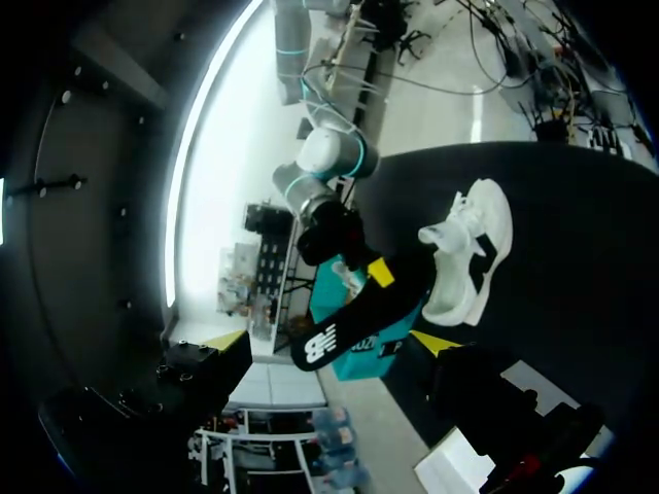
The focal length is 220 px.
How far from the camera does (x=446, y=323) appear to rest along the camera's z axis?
33.7cm

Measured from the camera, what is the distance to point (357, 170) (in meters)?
0.435

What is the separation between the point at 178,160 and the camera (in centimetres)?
202.8

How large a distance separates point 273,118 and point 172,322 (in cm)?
381.7

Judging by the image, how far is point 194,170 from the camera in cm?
256.6

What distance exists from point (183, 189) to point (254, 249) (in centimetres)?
148.4

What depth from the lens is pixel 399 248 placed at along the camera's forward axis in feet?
2.086

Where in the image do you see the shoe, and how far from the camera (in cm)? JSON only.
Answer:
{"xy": [469, 252], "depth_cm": 30.8}

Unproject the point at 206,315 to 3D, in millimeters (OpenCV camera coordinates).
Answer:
(-2222, 1114, 3322)

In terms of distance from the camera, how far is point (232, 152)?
264.6cm

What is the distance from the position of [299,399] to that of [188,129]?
3924 mm

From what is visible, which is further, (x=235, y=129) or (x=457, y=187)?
(x=235, y=129)

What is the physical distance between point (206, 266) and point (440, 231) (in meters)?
3.512

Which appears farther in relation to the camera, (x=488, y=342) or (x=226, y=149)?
(x=226, y=149)

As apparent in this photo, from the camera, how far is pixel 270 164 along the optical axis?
2846 millimetres

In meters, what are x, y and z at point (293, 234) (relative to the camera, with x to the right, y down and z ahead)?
(-0.483, -0.250, 2.821)

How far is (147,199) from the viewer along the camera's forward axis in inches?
86.89

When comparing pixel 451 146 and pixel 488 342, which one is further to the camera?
pixel 451 146
